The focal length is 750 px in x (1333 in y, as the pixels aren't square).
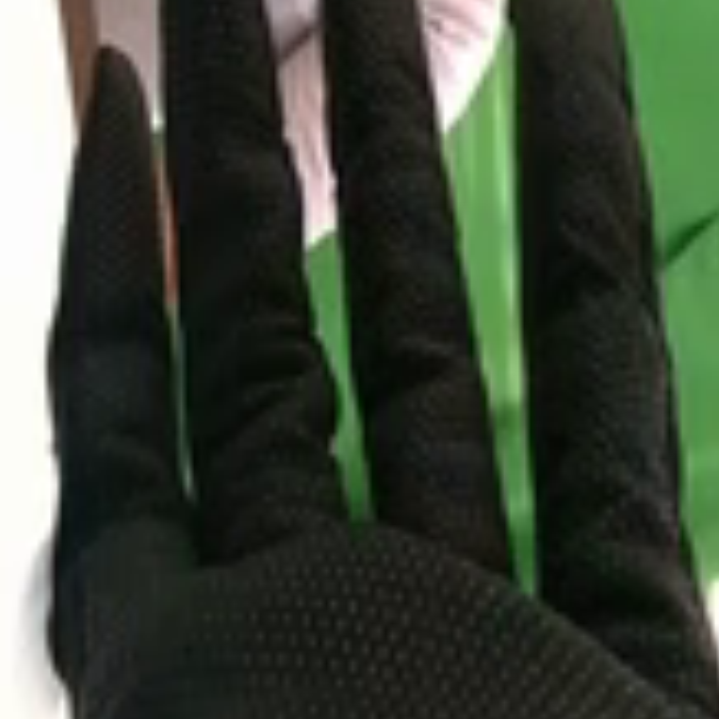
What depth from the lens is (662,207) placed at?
124.3 centimetres

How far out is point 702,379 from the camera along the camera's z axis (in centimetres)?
125.7

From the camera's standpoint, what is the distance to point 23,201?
340mm

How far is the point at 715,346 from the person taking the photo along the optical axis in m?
1.250

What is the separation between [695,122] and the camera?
1.227 m

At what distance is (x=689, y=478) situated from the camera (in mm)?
1276

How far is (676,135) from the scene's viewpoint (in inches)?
48.49
